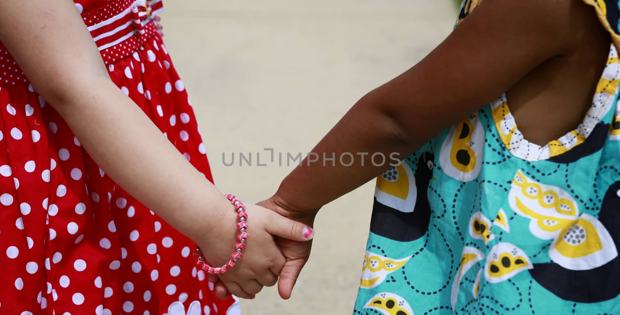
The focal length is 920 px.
What's the distance to the surface at <390, 155> from the camera position? (Unit: centimetres)
62.1 cm

Which object has the greater depth, the pink beaded bracelet or the surface at <480, 62>?
the pink beaded bracelet

Between the pink beaded bracelet seen at <237, 246> and the surface at <257, 234>, what's the distance? (Unit: centimetres)
2.5 cm

Can you tell how far the surface at <49, 117> is from the camera? (Unit: centimetres)
64.1 cm

Let me check the distance from the surface at <480, 62> to the surface at <390, 155>. (Unit: centimetres)
9.6 cm

How far is the surface at <257, 234> from where the picture was taken? (Unit: centimetres)
68.6 cm

